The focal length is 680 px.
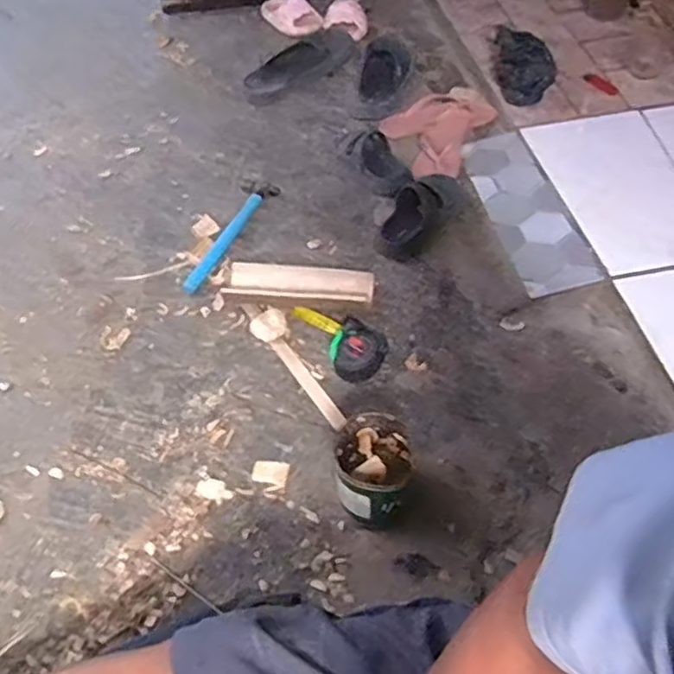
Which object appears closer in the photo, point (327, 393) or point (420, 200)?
point (327, 393)

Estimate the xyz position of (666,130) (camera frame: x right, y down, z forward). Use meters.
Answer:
(0.583, -0.365, 1.202)

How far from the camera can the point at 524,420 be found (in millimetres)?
933

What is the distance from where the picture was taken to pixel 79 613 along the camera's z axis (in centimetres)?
81.4

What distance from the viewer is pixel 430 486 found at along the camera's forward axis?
87.4 cm

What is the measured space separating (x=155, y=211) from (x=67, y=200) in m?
0.174

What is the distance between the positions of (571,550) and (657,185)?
3.123 feet

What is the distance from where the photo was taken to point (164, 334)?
3.505 feet

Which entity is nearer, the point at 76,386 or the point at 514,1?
the point at 76,386

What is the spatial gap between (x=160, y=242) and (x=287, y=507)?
21.85 inches

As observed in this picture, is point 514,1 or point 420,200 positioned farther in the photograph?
point 514,1

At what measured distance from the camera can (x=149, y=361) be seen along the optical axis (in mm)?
1039

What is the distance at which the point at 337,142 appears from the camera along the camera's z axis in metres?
1.344

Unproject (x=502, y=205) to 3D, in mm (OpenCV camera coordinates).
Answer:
(278, -222, 1143)

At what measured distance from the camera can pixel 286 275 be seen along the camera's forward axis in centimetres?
108.6

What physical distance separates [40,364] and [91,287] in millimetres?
164

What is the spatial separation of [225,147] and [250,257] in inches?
11.82

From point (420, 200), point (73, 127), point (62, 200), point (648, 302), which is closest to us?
point (648, 302)

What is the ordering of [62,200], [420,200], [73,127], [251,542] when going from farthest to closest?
[73,127]
[62,200]
[420,200]
[251,542]

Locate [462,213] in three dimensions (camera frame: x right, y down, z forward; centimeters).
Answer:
(21.0, -20.7, 113.4)

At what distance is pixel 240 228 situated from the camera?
3.933 feet

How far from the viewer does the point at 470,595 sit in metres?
0.793

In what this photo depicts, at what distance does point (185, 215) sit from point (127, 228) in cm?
10.5
